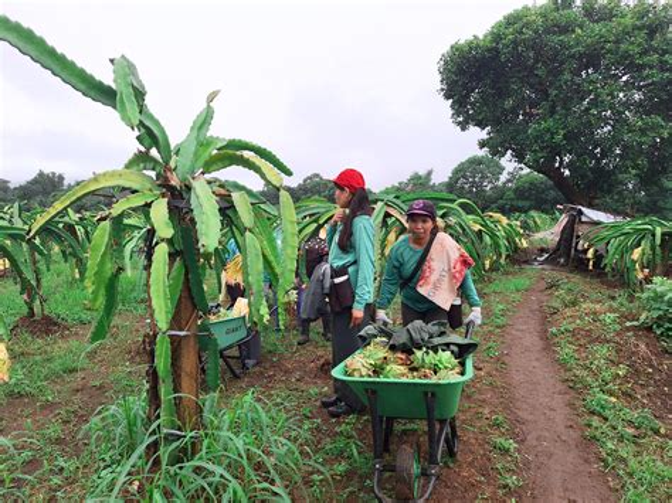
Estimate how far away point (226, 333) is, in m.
4.428
